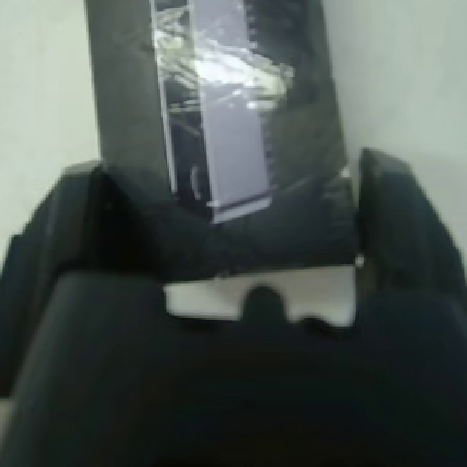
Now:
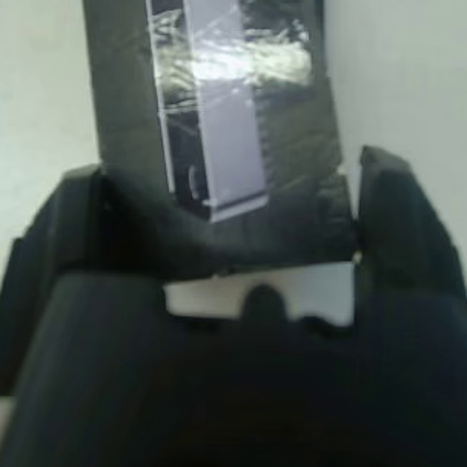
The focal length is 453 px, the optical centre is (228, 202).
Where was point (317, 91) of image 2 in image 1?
moved
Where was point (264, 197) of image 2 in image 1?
moved
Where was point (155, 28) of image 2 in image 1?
moved
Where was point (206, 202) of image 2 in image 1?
moved
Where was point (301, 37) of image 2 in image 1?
moved
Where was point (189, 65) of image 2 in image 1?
moved
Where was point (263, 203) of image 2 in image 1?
moved
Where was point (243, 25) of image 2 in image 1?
moved
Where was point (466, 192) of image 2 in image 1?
out of view
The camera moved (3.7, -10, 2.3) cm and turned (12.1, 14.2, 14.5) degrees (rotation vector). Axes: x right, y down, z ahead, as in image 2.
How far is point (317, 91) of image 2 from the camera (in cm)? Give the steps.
Match in image 1: it moved, so can't triangulate
Depth by eye ≈ 9.3 cm
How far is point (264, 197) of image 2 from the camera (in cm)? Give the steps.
Match in image 1: it moved, so can't triangulate
Depth by eye ≈ 9.2 cm
